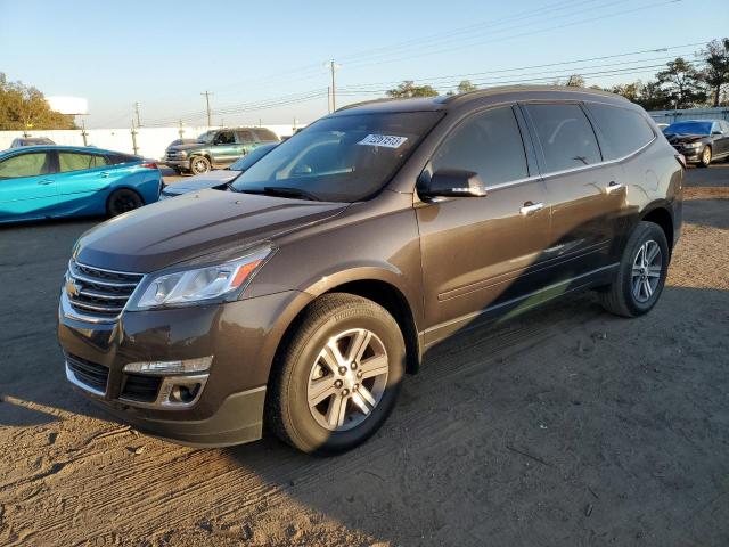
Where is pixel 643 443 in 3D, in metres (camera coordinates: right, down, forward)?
(1.45, 0.89, 3.03)

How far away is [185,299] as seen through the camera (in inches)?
100

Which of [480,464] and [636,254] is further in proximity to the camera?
[636,254]

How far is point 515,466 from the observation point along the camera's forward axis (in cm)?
286

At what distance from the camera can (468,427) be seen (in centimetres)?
323

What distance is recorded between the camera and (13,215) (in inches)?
394

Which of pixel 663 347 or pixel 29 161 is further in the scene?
pixel 29 161

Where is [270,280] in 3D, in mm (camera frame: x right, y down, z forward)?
(-426, 34, 2631)

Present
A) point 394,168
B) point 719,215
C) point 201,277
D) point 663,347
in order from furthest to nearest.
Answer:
point 719,215 > point 663,347 > point 394,168 > point 201,277

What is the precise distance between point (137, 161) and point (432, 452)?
10095mm

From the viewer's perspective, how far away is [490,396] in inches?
141

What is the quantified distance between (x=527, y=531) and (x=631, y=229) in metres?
3.01

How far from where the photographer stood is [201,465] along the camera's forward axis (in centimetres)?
296

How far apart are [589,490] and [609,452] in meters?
0.37

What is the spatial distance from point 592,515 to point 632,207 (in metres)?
2.83

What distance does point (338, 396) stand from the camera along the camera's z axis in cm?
297

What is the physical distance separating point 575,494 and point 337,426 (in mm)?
1169

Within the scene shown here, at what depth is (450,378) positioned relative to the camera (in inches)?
151

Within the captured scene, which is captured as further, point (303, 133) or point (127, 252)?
point (303, 133)

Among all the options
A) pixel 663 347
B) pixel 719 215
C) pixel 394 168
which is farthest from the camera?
pixel 719 215

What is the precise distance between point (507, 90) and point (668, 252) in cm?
229

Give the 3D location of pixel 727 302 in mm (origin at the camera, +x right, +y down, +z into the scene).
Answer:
(3230, 259, 5172)

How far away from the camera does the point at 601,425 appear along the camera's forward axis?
3209mm
